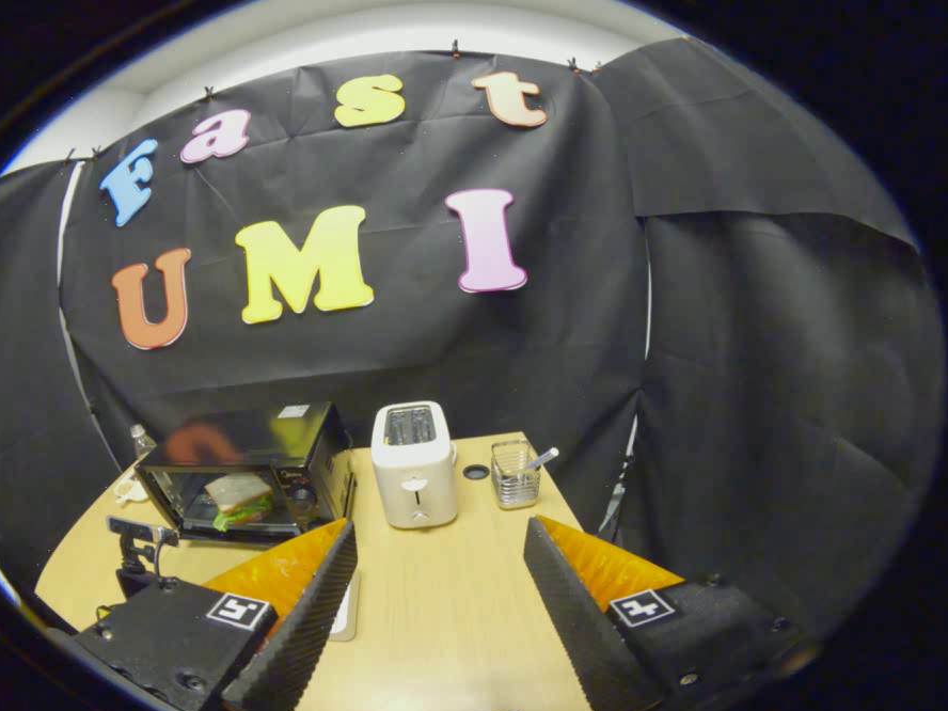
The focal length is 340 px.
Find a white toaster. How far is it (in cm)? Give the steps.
Pixel: (410, 439)
Endpoints: (375, 469), (455, 460)
Size in pixels = √((455 - 375)² + (469 - 460)²) = 81 px
True size ≈ 12.0 cm
Distance from the camera = focal length · true size / size in pixels = 340 · 12.0 / 81 = 50.4 cm
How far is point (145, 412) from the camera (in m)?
0.842
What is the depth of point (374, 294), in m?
0.798
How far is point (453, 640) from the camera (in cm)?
31.5
